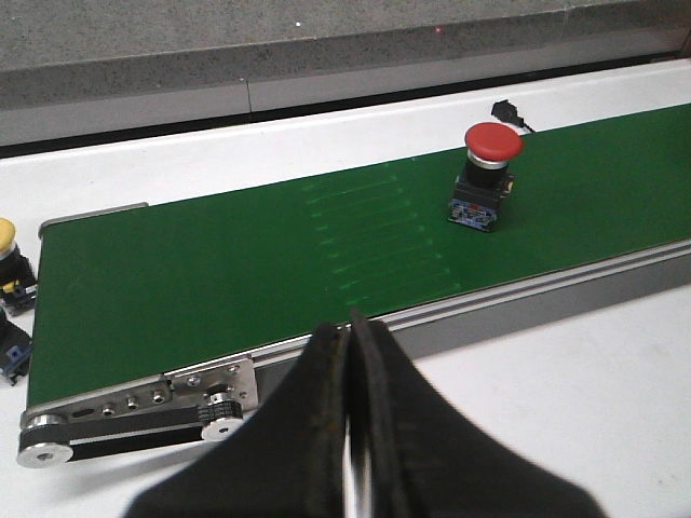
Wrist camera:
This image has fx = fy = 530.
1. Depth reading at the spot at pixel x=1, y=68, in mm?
About 491 mm.
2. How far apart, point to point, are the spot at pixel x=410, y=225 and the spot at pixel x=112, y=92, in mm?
About 341 mm.
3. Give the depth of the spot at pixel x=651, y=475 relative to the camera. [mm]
About 351 mm.
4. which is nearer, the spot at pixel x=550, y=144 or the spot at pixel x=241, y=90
The spot at pixel x=550, y=144.
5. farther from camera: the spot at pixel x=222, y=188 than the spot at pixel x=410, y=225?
Yes.
